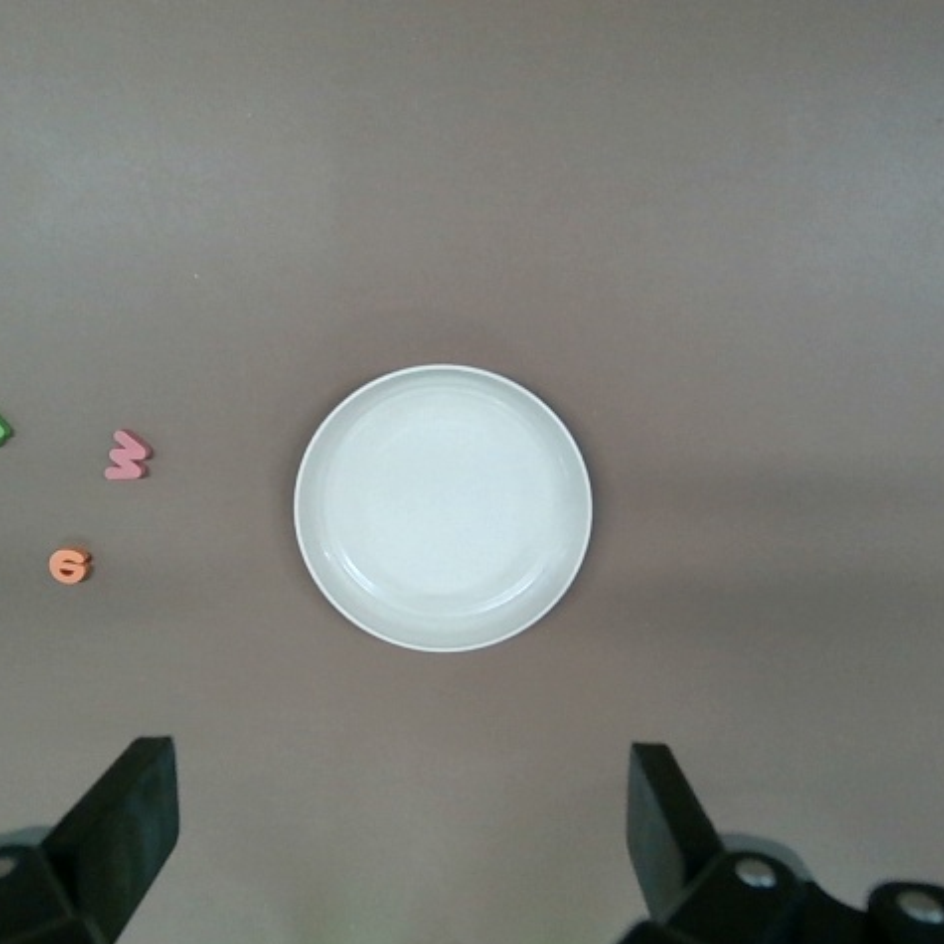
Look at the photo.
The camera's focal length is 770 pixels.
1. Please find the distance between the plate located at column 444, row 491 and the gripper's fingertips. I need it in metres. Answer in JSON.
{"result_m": 0.370}
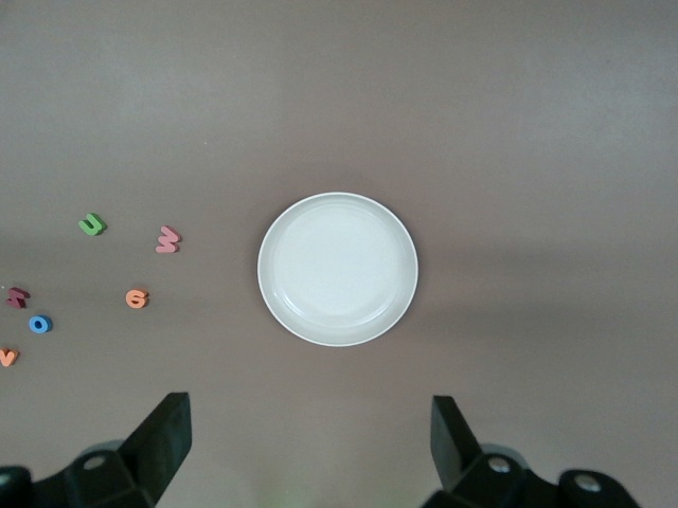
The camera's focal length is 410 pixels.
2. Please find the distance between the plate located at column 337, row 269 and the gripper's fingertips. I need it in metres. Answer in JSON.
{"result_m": 0.366}
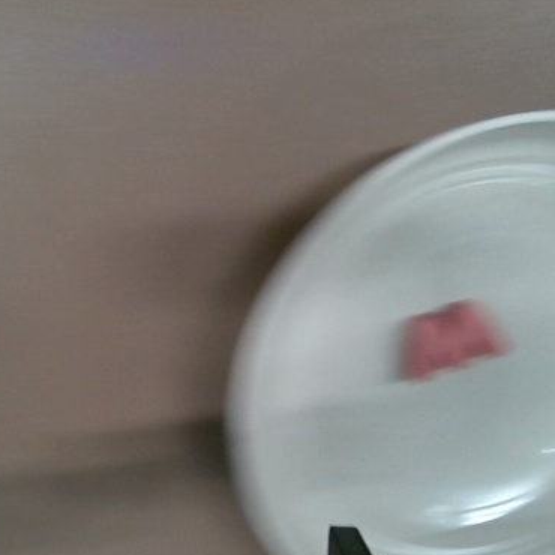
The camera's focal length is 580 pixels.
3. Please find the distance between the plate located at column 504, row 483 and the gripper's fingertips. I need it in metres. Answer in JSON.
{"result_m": 0.157}
